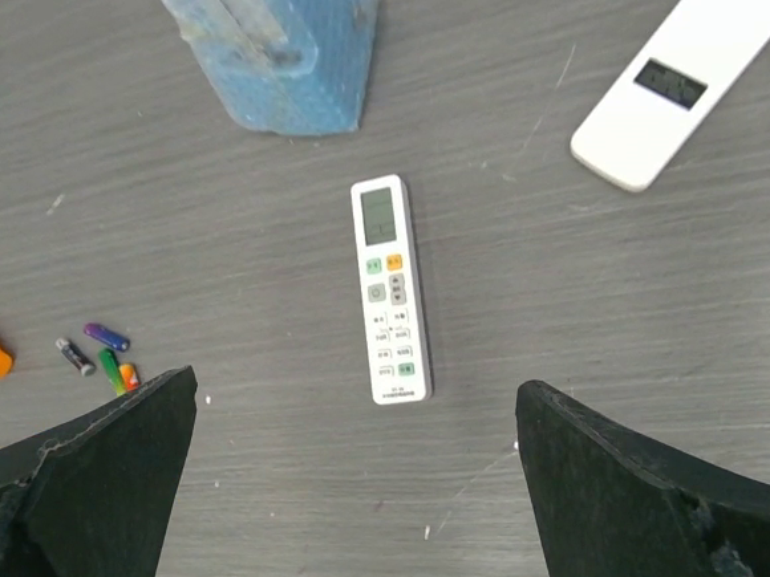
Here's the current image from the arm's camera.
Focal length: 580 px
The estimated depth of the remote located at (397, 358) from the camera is 36.4 centimetres.
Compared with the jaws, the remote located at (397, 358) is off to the right.
